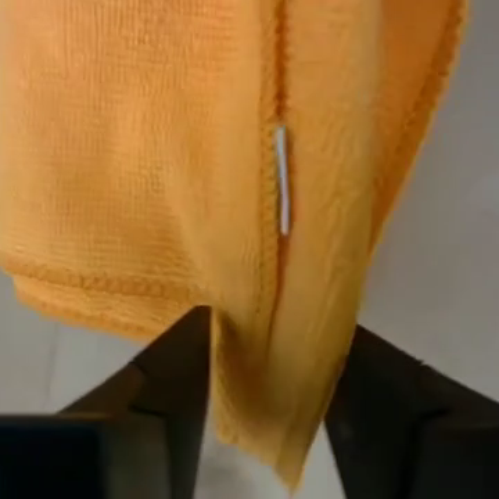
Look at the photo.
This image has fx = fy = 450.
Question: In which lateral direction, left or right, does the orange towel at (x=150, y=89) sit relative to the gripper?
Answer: left

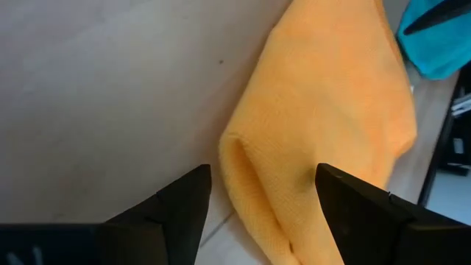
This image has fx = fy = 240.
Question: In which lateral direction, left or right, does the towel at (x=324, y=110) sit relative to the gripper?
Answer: right

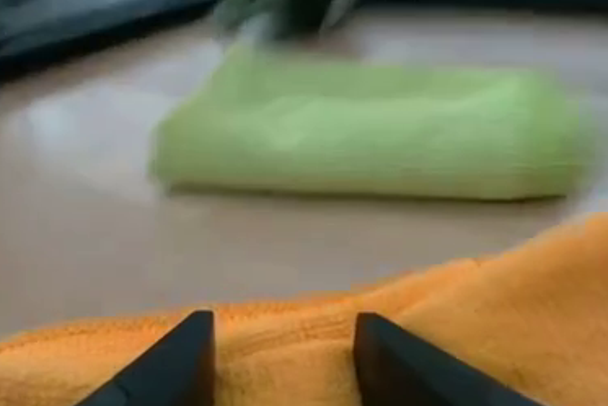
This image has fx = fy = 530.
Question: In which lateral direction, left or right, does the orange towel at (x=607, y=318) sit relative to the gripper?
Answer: right

